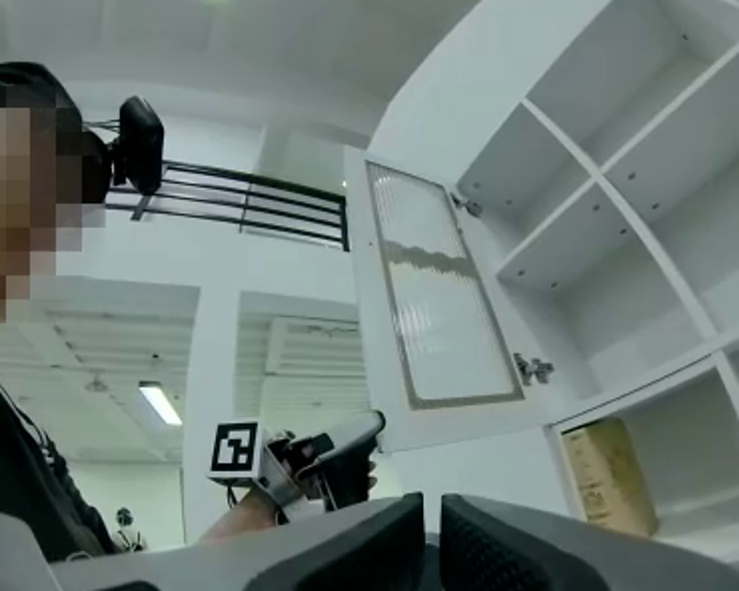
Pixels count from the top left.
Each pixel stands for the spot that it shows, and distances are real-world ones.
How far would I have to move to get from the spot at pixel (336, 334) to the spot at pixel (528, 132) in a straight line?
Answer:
About 2.25 metres
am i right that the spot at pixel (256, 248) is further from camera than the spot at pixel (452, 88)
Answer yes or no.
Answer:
Yes
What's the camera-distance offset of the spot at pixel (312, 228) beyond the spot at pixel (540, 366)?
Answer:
About 2.13 metres
